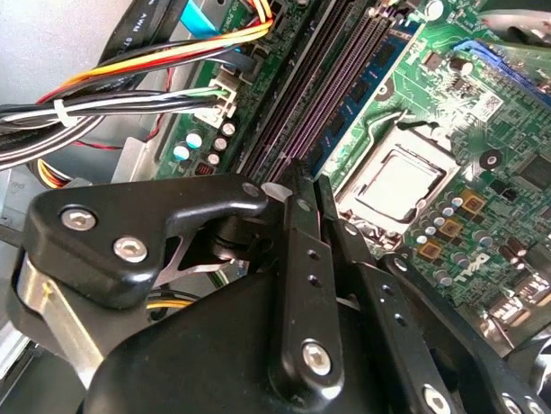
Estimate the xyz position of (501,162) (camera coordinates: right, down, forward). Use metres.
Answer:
(0.123, -0.024, 0.191)

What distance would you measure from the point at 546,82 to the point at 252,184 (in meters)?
0.13

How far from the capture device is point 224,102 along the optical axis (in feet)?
0.51

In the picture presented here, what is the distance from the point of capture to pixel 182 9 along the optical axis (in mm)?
116

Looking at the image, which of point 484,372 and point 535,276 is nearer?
point 484,372

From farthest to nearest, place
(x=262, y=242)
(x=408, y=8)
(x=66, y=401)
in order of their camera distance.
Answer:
(x=66, y=401)
(x=408, y=8)
(x=262, y=242)

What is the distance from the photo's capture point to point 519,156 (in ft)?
0.62

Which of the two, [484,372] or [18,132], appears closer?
[484,372]

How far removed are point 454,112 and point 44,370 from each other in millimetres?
271

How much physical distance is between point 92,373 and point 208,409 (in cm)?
2.4

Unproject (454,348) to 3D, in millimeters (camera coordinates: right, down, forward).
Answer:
(48, 38, 95)

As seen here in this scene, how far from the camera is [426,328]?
0.10 meters

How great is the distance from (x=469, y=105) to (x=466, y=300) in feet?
0.45

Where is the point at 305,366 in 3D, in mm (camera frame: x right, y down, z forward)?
(5, 28, 63)

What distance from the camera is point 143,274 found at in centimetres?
7.0

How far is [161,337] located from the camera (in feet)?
0.21

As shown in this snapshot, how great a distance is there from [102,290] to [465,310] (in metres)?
0.25

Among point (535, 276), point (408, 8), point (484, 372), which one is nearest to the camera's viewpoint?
point (484, 372)

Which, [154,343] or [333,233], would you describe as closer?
[154,343]

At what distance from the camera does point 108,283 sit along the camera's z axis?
0.07m

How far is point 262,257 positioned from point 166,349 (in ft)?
0.18

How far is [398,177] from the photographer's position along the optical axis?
0.19 meters

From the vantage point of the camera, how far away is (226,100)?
153 mm
